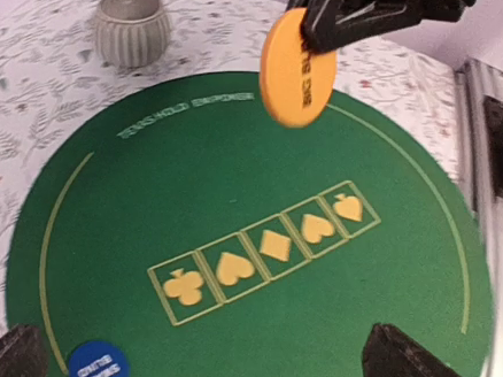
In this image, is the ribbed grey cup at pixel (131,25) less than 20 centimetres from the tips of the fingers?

no

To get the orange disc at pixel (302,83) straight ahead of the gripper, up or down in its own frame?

up

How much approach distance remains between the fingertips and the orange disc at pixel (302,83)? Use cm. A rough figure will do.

8 centimetres

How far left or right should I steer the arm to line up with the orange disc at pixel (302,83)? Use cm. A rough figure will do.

4 centimetres to the right

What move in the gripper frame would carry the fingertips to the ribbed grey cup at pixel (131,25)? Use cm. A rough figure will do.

8 centimetres to the left, then 3 centimetres up, then 38 centimetres forward

